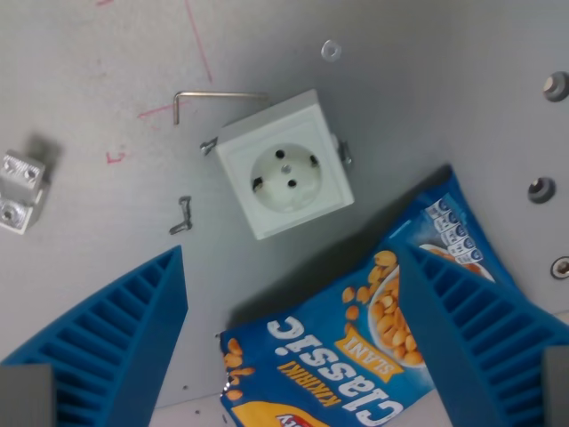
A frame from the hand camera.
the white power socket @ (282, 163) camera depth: 12.5 inches.
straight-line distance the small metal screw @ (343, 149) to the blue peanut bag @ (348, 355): 5.3 inches.
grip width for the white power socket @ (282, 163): 2.5 inches.
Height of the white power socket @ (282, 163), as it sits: 2.0 inches.
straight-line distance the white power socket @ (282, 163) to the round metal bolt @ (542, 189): 7.2 inches.
